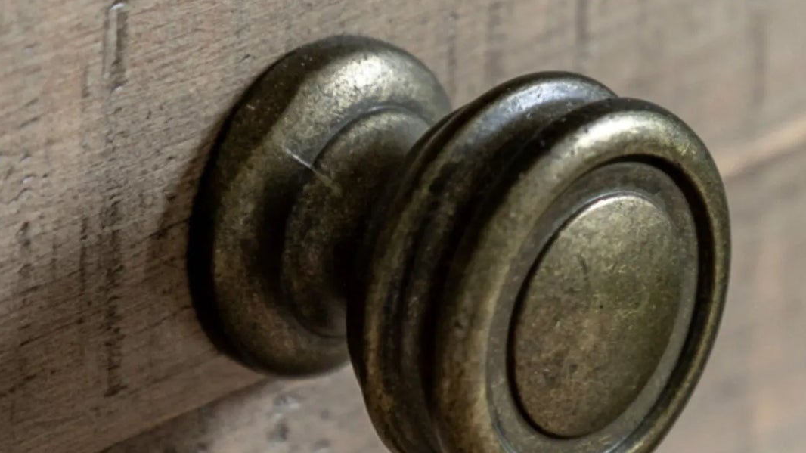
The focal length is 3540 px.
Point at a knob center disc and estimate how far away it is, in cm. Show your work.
Pixel: (598, 314)
Edges: (545, 432), (651, 200)
Size in pixels = √((651 - 545)² + (432 - 200)²) = 255 px
Actual size ≈ 1.9 cm
Depth = focal length · actual size / size in pixels = 3540 · 1.9 / 255 = 26.4 cm
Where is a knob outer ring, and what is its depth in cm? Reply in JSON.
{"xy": [492, 287], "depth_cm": 25.0}
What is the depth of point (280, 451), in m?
0.293
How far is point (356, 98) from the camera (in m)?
0.271
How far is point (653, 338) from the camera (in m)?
0.265
